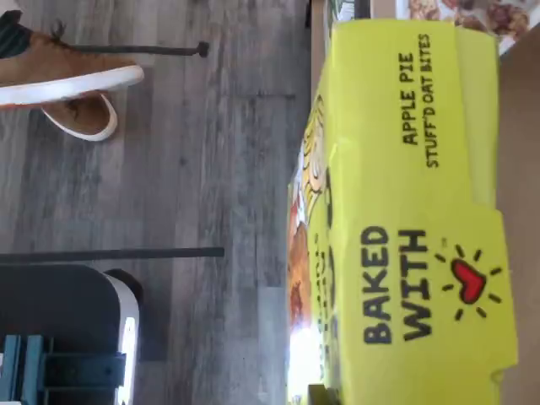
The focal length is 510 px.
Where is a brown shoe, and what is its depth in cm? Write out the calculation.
Position in the image: (89, 118)
Edges: (57, 125), (115, 113)
Size in pixels = sqrt((115 - 57)^2 + (125 - 113)^2) = 59 px
Real size ≈ 11.9 cm
Distance from the camera = focal length * real size / size in pixels = 510 * 11.9 / 59 = 102.9 cm
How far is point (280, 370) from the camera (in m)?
0.979
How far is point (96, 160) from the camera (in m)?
1.088
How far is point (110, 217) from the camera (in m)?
1.056
